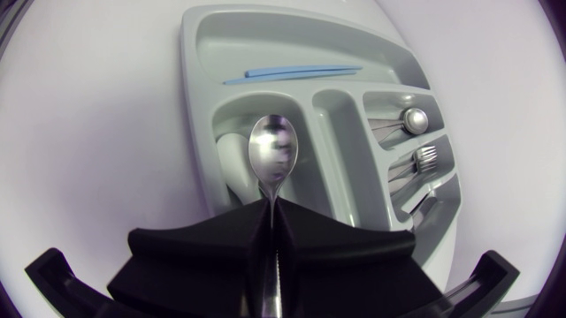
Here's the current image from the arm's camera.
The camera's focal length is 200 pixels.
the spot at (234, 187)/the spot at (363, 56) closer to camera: The spot at (234, 187)
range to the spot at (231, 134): 121mm
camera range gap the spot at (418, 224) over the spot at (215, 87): 105mm
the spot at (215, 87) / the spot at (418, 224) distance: 295mm
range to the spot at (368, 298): 28mm
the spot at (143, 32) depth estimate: 129mm
